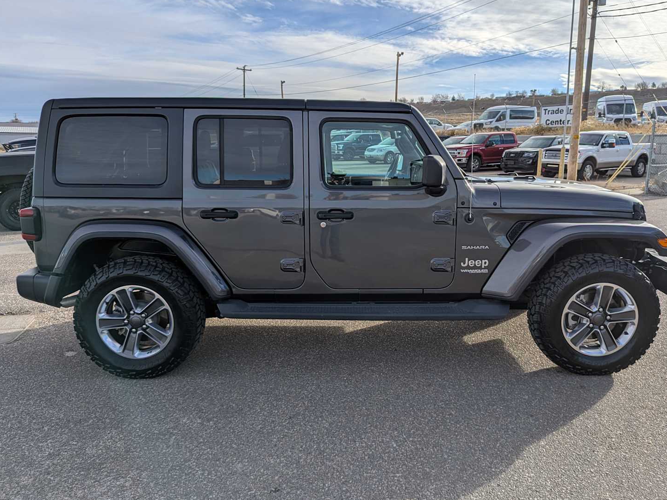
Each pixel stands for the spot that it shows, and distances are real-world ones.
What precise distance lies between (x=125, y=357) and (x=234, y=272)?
993 mm

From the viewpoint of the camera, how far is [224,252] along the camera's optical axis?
388 centimetres

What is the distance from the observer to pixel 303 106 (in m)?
3.86

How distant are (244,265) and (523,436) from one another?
2170mm

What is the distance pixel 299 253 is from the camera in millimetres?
3872

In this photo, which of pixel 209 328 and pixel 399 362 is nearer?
pixel 399 362

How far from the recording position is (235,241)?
3.85 m

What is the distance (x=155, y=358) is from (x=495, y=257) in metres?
2.56

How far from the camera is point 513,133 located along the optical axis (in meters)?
22.1

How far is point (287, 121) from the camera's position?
386cm

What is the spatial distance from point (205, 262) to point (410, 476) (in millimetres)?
2038

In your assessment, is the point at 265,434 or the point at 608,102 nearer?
the point at 265,434

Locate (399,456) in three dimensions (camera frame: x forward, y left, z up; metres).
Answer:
(2.90, -0.36, -1.12)

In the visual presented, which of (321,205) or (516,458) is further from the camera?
(321,205)

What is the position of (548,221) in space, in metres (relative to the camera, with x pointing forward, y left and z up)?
(3.82, -1.55, 0.21)

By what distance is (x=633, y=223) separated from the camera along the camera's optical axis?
3.82 metres

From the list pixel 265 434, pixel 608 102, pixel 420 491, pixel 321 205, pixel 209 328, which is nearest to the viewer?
pixel 420 491

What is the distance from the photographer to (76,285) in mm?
4122

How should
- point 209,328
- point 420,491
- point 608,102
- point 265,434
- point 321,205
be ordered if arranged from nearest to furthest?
point 420,491 → point 265,434 → point 321,205 → point 209,328 → point 608,102

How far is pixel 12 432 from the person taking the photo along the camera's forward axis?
321 centimetres

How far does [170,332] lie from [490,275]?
2.36 meters

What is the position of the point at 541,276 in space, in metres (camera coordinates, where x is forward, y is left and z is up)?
(3.86, -1.52, -0.19)

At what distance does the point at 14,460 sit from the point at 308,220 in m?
2.23
